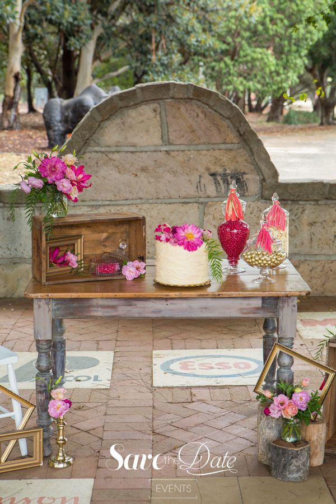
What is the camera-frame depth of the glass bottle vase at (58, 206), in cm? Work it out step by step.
Edges: (63, 195), (55, 218)
Actual size parallel to the image plane: about 13.8 cm
Size in the image = sqrt((63 - 55)^2 + (218 - 195)^2) = 24 px
Focal length: about 740 px
Distance = focal length * actual size / size in the image = 740 * 13.8 / 24 = 425.5 cm
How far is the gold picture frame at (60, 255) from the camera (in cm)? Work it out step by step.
Edges: (64, 236), (64, 275)
Actual size parallel to the image plane: about 21.7 cm
Size in the image = 275 - 236 = 39 px
Distance = focal length * actual size / size in the image = 740 * 21.7 / 39 = 411.7 cm
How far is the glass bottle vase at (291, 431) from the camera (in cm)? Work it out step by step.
Edges: (291, 419), (291, 443)
Actual size parallel to the image plane: about 12.5 cm
Size in the image = 443 - 419 = 24 px
Distance = focal length * actual size / size in the image = 740 * 12.5 / 24 = 385.4 cm
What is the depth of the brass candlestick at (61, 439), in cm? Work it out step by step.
Edges: (55, 420), (65, 467)
Actual size parallel to the image plane: about 25.8 cm
Size in the image = sqrt((65 - 55)^2 + (467 - 420)^2) = 48 px
Distance = focal length * actual size / size in the image = 740 * 25.8 / 48 = 397.8 cm
